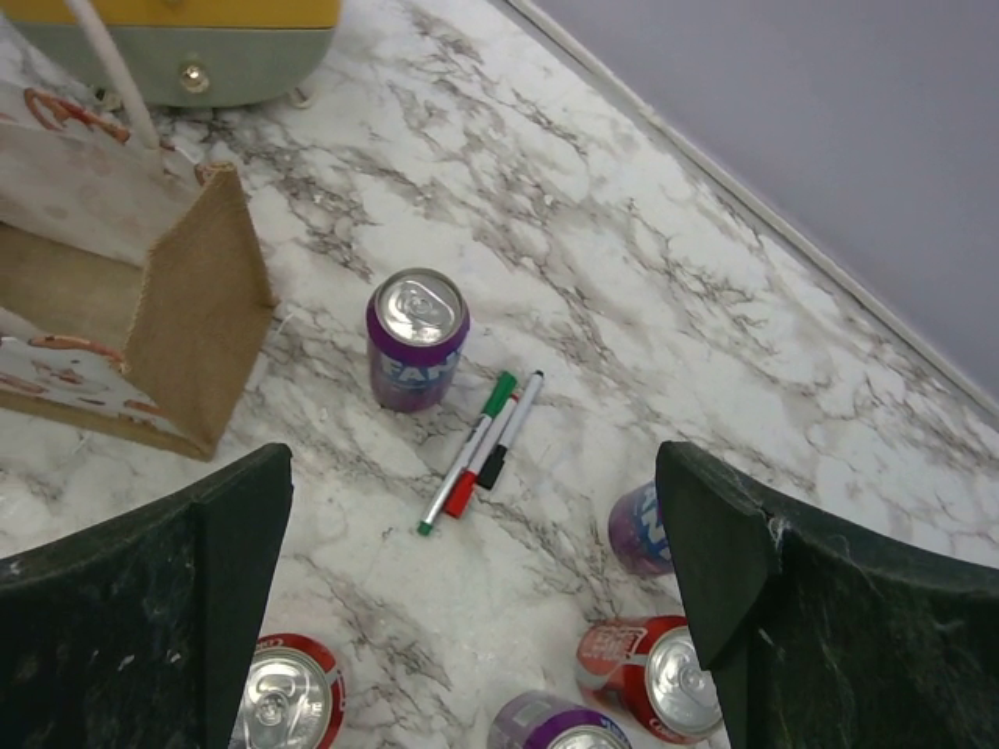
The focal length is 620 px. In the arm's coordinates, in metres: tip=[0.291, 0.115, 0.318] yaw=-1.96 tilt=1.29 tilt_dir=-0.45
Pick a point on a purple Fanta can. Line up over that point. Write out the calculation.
Purple Fanta can: at (636, 531)
Spot straight below the gripper: (403, 576)
Error right in the picture ≈ 0.148 m
Error up in the picture ≈ 0.023 m
Picture right, in the arm's axes = (cos(yaw), sin(yaw)) = (cos(-1.96), sin(-1.96)) = (-0.379, -0.925)
Picture up, in the arm's axes = (-sin(yaw), cos(yaw)) = (0.925, -0.379)
Move = error right × picture right + error up × picture up = 0.148 × (-0.379, -0.925) + 0.023 × (0.925, -0.379) = (-0.035, -0.146) m
Goal = tip + move = (0.291, 0.115) + (-0.035, -0.146) = (0.256, -0.031) m
Distance to move = √((-0.035)² + (-0.146)²) = 0.150 m
Already lined up (within 0.02 m)? 0.150 ≥ 0.02, so no
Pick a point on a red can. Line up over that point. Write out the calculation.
Red can: at (640, 671)
Spot straight below the gripper: (403, 576)
Error right in the picture ≈ 0.121 m
Error up in the picture ≈ -0.058 m
Picture right, in the arm's axes = (cos(yaw), sin(yaw)) = (cos(-1.96), sin(-1.96)) = (-0.379, -0.925)
Picture up, in the arm's axes = (-sin(yaw), cos(yaw)) = (0.925, -0.379)
Move = error right × picture right + error up × picture up = 0.121 × (-0.379, -0.925) + (-0.058) × (0.925, -0.379) = (-0.100, -0.090) m
Goal = tip + move = (0.291, 0.115) + (-0.100, -0.090) = (0.191, 0.025) m
Distance to move = √((-0.100)² + (-0.090)²) = 0.135 m
Already lined up (within 0.02 m)? 0.135 ≥ 0.02, so no
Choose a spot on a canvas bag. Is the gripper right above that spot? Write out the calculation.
Canvas bag: at (113, 269)
Spot straight below the gripper: (403, 576)
Error right in the picture ≈ -0.226 m
Error up in the picture ≈ 0.217 m
Picture right, in the arm's axes = (cos(yaw), sin(yaw)) = (cos(-1.96), sin(-1.96)) = (-0.379, -0.925)
Picture up, in the arm's axes = (-sin(yaw), cos(yaw)) = (0.925, -0.379)
Move = error right × picture right + error up × picture up = -0.226 × (-0.379, -0.925) + 0.217 × (0.925, -0.379) = (0.286, 0.127) m
Goal = tip + move = (0.291, 0.115) + (0.286, 0.127) = (0.577, 0.242) m
Distance to move = √(0.286² + 0.127²) = 0.313 m
Lined up (within 0.02 m)? 0.313 ≥ 0.02, so no
